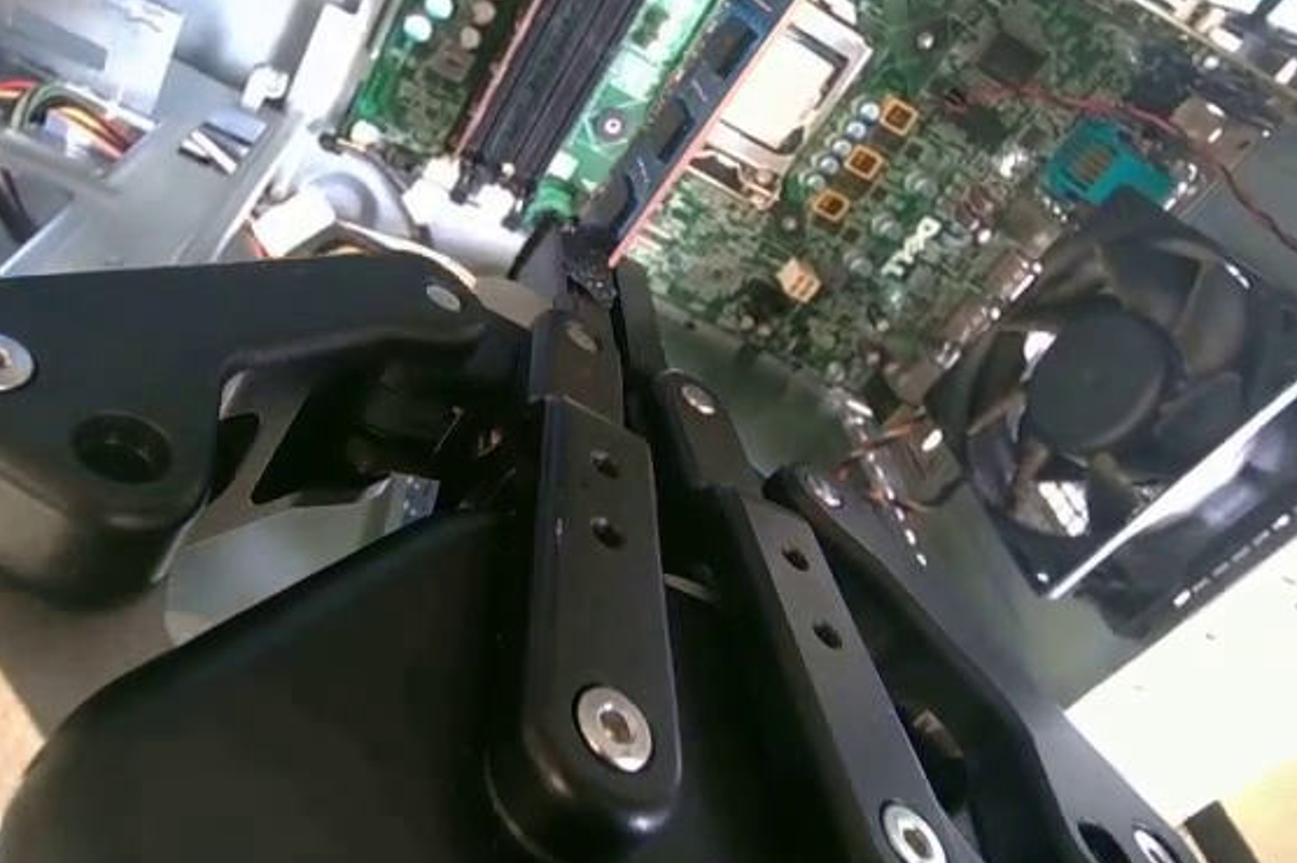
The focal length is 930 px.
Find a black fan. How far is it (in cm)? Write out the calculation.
Location: (1113, 390)
Opposite edges: (984, 498), (1224, 259)
Apparent size = √((1224 − 984)² + (498 − 259)²) = 339 px
Actual size ≈ 9.0 cm
Depth = focal length × actual size ÷ apparent size = 930 × 9.0 ÷ 339 = 24.7 cm
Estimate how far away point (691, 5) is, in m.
0.296
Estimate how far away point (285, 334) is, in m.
0.090
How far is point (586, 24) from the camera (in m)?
0.293
